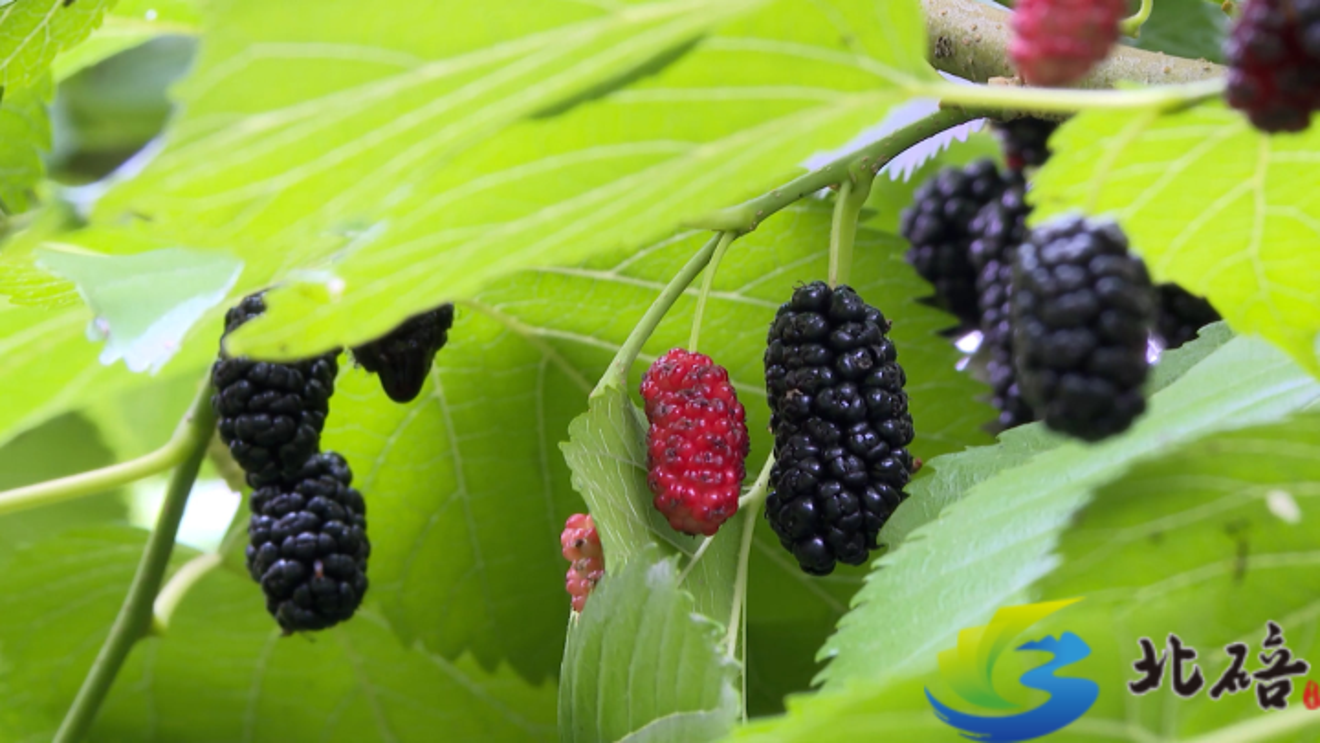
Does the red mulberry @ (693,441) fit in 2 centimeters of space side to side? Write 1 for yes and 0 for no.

1

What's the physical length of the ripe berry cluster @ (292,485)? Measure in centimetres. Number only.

3.7

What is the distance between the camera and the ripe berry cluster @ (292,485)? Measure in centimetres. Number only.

21.7

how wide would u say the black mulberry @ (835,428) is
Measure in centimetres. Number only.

1.3

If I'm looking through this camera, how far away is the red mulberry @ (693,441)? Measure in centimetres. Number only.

18.3

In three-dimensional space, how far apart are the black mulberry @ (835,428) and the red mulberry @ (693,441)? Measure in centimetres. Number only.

1.3

